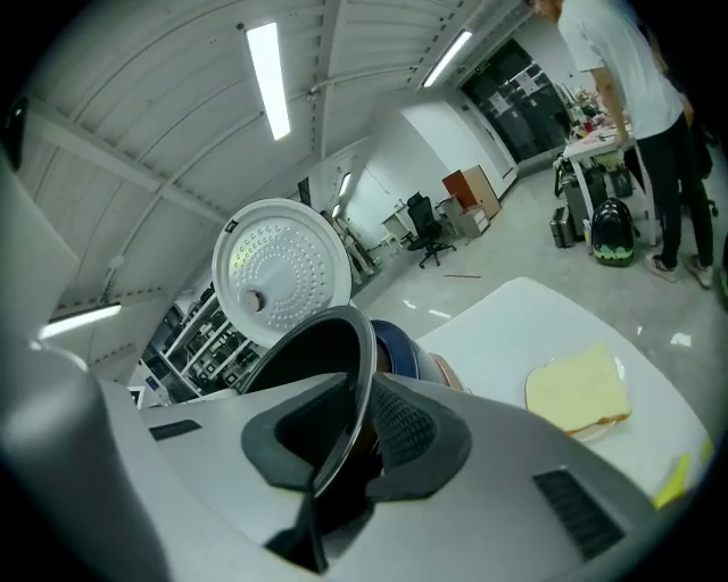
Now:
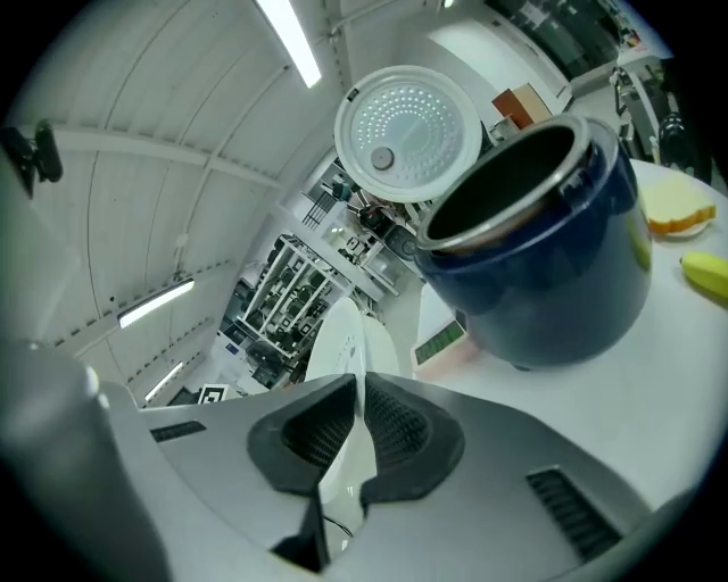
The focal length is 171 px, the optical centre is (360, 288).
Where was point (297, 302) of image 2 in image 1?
[224, 349]
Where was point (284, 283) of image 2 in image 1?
[214, 326]
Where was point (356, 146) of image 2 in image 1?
[231, 282]
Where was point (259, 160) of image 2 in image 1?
[215, 195]
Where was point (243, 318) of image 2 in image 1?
[166, 355]
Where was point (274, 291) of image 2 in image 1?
[203, 332]
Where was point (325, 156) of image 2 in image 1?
hidden
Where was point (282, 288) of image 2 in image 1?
[211, 330]
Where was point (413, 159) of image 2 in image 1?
[280, 310]
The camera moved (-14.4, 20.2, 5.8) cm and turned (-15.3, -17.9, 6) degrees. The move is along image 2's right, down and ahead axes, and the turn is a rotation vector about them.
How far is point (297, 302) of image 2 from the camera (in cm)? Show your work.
Match in image 1: (224, 349)
Lens distortion: too large to triangulate
Depth ≈ 303.2 cm
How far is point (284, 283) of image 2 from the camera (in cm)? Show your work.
Match in image 1: (214, 326)
Lens distortion: too large to triangulate
Depth ≈ 294.6 cm
